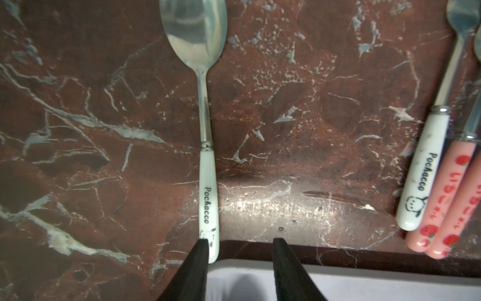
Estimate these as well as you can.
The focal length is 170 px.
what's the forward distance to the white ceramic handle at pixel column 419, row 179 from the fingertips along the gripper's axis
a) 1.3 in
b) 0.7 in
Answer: a
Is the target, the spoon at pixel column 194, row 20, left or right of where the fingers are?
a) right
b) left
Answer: b
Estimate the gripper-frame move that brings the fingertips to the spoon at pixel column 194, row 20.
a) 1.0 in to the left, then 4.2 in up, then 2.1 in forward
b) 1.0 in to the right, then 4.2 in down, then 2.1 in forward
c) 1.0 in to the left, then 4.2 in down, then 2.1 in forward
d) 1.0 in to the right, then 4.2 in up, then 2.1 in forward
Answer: a
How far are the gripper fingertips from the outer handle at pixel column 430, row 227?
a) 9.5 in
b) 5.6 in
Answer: b
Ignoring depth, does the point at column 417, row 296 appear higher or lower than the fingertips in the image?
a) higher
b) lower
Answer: b
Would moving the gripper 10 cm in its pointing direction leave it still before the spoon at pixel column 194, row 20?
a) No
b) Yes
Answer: a
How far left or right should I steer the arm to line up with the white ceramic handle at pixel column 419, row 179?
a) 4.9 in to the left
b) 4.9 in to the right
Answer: b
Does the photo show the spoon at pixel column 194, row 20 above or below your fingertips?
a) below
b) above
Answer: b
